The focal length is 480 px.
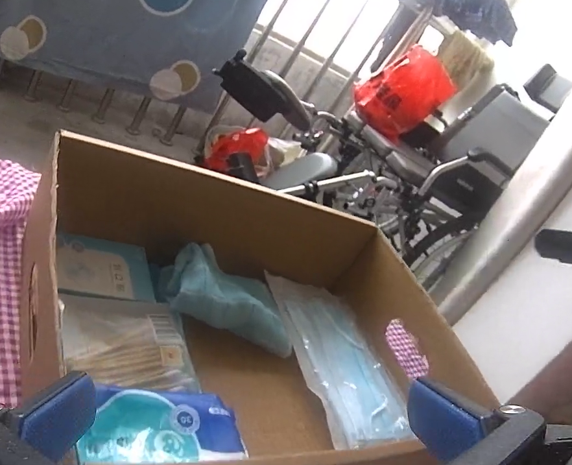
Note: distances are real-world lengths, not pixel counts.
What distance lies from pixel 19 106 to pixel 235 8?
32.79 inches

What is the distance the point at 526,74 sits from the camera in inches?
71.46

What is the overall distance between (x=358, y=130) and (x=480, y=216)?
0.475 m

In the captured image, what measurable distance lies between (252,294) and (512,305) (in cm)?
89.8

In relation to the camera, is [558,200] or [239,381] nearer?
[239,381]

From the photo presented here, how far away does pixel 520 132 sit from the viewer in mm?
1570

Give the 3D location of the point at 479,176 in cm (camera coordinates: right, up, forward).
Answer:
(57.0, 17.1, 135.6)

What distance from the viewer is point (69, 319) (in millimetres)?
334

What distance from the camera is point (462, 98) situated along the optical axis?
2.022 metres

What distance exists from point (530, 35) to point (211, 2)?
1.370 m

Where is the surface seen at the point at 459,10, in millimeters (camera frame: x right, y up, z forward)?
(589, 750, 1453)

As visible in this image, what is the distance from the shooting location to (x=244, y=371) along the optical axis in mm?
419

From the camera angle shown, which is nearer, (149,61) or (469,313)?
(469,313)

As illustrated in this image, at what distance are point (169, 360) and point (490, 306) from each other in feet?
3.401

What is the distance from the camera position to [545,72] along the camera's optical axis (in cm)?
163.4

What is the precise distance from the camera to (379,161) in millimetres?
1436

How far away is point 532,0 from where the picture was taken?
6.112 feet

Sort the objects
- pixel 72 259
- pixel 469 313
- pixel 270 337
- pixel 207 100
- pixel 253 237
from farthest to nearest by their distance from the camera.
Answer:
pixel 207 100 → pixel 469 313 → pixel 253 237 → pixel 270 337 → pixel 72 259

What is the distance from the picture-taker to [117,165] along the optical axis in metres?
0.382

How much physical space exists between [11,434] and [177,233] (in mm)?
376

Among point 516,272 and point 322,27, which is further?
point 322,27

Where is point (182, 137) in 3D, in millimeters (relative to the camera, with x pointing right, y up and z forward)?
(-412, 387, 1915)

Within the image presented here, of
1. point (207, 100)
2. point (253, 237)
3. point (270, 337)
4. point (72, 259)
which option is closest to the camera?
point (72, 259)
